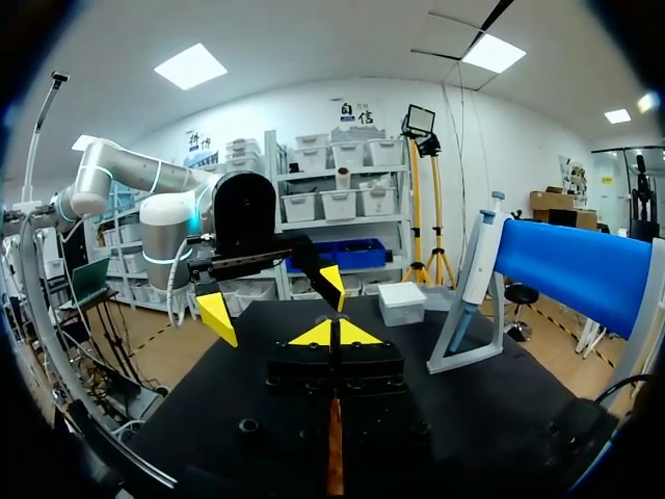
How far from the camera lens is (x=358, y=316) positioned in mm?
571

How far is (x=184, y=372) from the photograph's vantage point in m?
1.150

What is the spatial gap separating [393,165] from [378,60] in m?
1.288

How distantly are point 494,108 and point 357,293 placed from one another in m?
3.070

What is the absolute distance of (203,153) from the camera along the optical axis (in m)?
2.242

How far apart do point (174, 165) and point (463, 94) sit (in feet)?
10.394

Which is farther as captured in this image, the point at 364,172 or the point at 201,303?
the point at 364,172

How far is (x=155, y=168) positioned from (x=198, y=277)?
533mm

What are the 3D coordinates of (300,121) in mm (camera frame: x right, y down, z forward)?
(-409, -1374, 2171)

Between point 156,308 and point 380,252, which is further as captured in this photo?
point 156,308

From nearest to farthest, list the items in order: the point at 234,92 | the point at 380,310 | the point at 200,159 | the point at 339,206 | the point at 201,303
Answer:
the point at 201,303 → the point at 380,310 → the point at 339,206 → the point at 234,92 → the point at 200,159

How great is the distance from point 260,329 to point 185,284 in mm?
268

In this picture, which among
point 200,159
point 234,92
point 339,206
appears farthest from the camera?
point 200,159

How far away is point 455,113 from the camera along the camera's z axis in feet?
6.826

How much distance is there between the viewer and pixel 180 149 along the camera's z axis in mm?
2235

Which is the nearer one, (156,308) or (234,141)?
(234,141)

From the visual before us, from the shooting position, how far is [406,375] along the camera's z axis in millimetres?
322

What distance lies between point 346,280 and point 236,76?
8.254ft

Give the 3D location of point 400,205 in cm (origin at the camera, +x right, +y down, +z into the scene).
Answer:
(64.2, -38.7, 213.8)

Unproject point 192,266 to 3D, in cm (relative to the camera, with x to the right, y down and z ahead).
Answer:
(-13.1, 2.1, 16.7)

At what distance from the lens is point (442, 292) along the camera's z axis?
1.889ft

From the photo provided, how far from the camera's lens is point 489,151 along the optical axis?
6.988 ft

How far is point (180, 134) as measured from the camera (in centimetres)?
220.5
